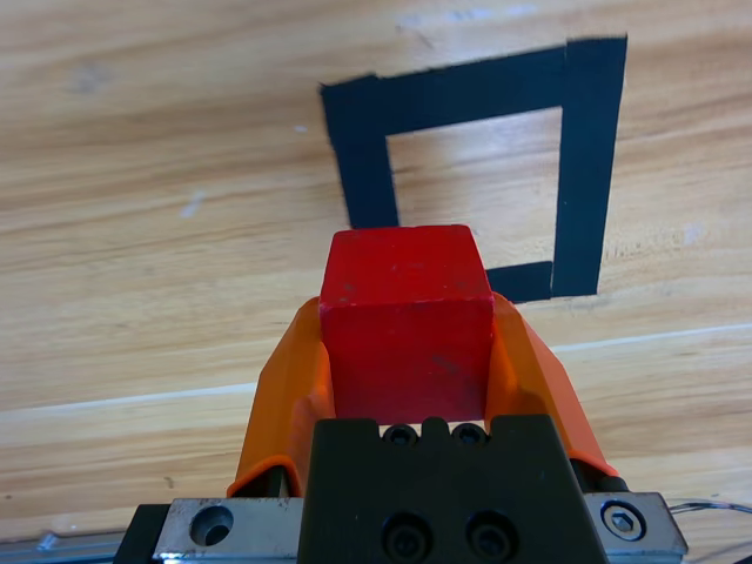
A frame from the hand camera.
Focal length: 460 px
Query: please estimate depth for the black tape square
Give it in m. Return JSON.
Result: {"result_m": 0.156}
